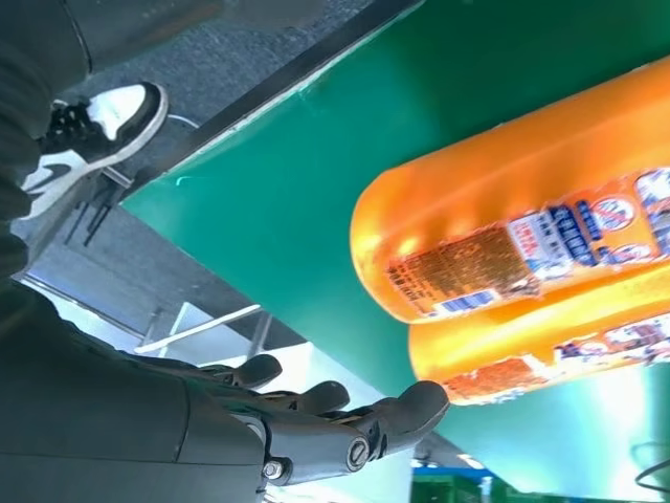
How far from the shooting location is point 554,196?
0.17 meters

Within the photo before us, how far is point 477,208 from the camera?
190 millimetres

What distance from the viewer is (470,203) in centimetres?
19.1

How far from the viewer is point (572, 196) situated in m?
0.17

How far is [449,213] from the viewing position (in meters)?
0.20

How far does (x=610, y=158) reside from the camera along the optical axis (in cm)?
16.1
